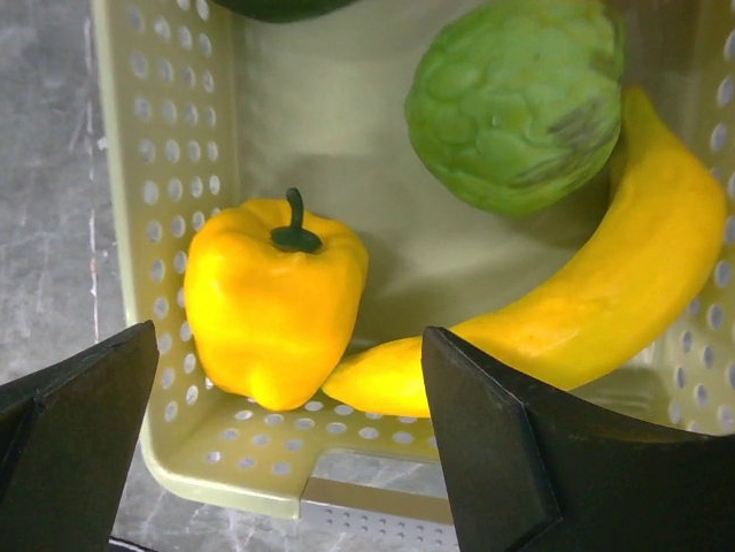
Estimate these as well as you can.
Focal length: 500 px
Which of the pepper located at (277, 263) or the light green fruit located at (513, 97) sits with a smaller gap to the image's lower border?
Answer:
the pepper
Would the light green fruit located at (513, 97) survive a crop that discards the left half of the image?
Answer:
yes
Which sideways nudge to the light green fruit located at (513, 97) is the risky one with the pepper located at (277, 263) nearby, right or left from the camera's view?
Answer:
left
